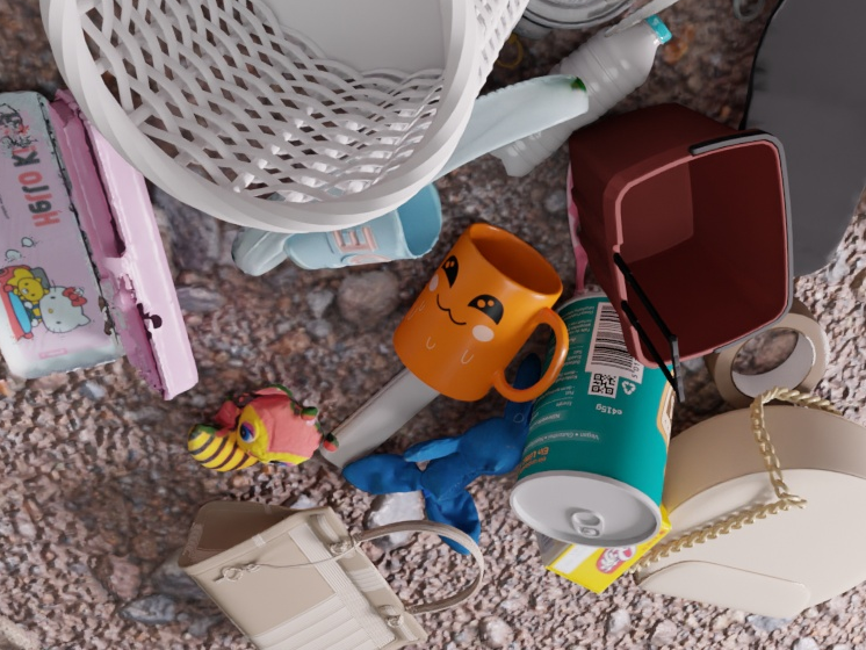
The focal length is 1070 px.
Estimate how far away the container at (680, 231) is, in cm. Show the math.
Edges: (678, 105), (678, 395)
Real size parallel to the image plane ≈ 17.9 cm
Size in the image = 395 − 105 = 290 px
Distance = focal length × real size ÷ size in the image = 1070 × 17.9 ÷ 290 = 66.0 cm
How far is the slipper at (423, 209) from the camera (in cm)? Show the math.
Edges: (246, 274), (585, 85)
Real size parallel to the image plane ≈ 23.3 cm
Size in the image = √((585 − 246)² + (274 − 85)²) = 388 px
Distance = focal length × real size ÷ size in the image = 1070 × 23.3 ÷ 388 = 64.3 cm
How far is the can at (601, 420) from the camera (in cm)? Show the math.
Edges: (606, 297), (545, 536)
Real size parallel to the image plane ≈ 17.0 cm
Size in the image = √((606 − 545)² + (536 − 297)²) = 247 px
Distance = focal length × real size ÷ size in the image = 1070 × 17.0 ÷ 247 = 73.6 cm
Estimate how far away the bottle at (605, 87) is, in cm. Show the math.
Edges: (494, 156), (664, 24)
Real size parallel to the image plane ≈ 13.8 cm
Size in the image = √((664 − 494)² + (156 − 24)²) = 215 px
Distance = focal length × real size ÷ size in the image = 1070 × 13.8 ÷ 215 = 68.7 cm
